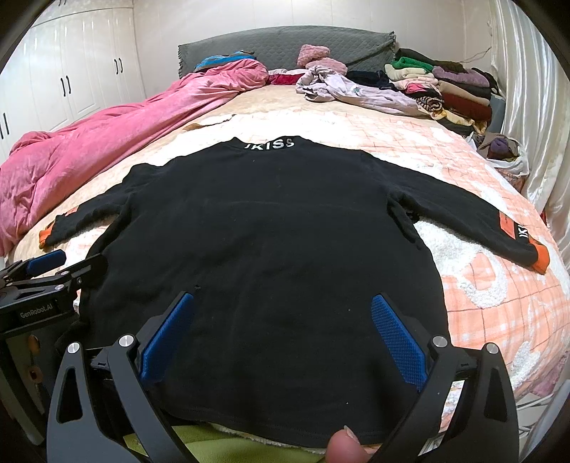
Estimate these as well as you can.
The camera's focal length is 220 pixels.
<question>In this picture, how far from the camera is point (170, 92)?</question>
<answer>42.1 inches</answer>
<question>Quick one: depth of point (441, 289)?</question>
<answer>6.3 inches</answer>
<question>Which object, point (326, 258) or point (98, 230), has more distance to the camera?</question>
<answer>point (98, 230)</answer>
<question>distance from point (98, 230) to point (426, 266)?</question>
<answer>18.0 inches</answer>
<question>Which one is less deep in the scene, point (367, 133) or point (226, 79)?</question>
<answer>point (367, 133)</answer>
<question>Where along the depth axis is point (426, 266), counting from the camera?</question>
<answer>7.1 inches</answer>
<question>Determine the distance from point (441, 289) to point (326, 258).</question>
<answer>4.7 inches</answer>
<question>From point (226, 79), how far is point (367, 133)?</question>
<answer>40.2 inches</answer>
